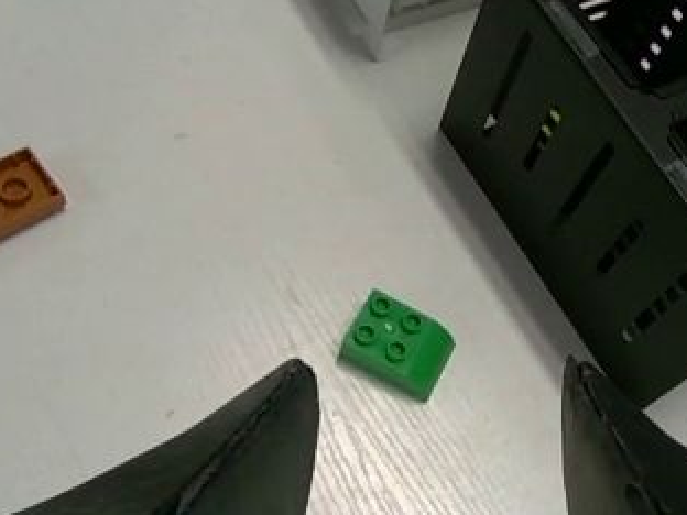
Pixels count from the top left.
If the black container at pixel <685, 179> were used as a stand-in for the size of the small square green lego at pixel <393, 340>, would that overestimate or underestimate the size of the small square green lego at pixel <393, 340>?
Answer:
overestimate
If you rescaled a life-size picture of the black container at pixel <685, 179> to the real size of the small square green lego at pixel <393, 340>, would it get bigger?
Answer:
no
